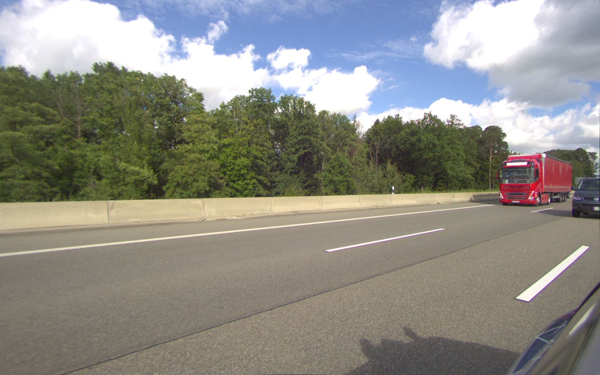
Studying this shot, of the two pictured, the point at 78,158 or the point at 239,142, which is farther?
the point at 239,142

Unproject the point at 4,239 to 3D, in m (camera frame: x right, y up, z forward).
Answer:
(-7.51, -1.39, 7.99)

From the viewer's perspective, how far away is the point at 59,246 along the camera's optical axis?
717cm

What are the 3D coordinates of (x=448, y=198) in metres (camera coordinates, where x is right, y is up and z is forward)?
(13.65, -1.28, 27.73)

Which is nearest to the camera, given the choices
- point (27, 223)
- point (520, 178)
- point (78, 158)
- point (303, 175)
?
point (27, 223)

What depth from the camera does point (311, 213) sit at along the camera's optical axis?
15454mm

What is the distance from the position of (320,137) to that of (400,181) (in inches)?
794

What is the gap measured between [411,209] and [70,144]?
135ft

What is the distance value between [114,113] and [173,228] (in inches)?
1846

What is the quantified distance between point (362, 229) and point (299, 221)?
2.81m

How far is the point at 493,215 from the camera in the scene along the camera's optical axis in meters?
15.6

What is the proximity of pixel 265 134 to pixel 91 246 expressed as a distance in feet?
151

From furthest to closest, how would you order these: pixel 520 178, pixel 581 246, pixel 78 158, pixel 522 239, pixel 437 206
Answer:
1. pixel 78 158
2. pixel 520 178
3. pixel 437 206
4. pixel 522 239
5. pixel 581 246

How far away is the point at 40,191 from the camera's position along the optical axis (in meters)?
29.4

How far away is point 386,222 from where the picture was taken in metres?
12.5

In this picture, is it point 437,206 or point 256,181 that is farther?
point 256,181

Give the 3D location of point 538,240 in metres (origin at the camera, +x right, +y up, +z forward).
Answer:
(6.55, -1.48, 8.37)

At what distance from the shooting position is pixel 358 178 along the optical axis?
207 feet

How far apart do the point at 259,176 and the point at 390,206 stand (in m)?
31.5

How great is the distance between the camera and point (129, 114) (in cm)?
3902

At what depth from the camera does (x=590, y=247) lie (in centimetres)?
758

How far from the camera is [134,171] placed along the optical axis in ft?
111

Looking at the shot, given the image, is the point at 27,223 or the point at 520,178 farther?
the point at 520,178
